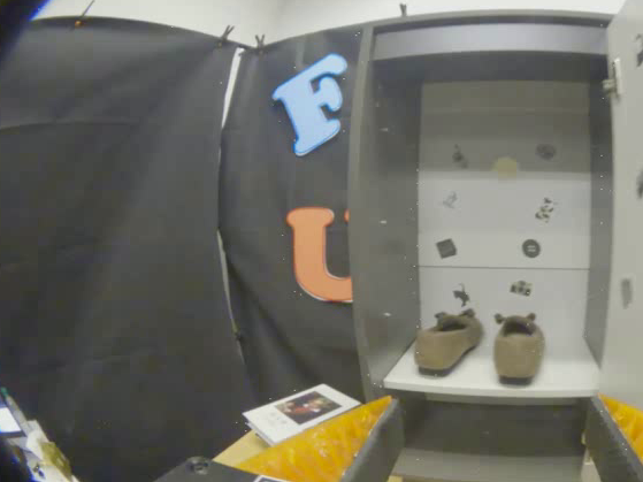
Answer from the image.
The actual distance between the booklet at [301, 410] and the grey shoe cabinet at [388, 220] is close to 578 millimetres.
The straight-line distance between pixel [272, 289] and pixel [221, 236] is 278 millimetres.
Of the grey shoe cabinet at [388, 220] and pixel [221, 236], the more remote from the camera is pixel [221, 236].
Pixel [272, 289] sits 1185 millimetres from the camera.
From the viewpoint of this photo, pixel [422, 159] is 761 millimetres away.
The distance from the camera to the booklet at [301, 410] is 854 millimetres.
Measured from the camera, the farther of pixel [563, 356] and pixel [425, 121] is pixel [425, 121].
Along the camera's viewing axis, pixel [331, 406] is 857 millimetres out.
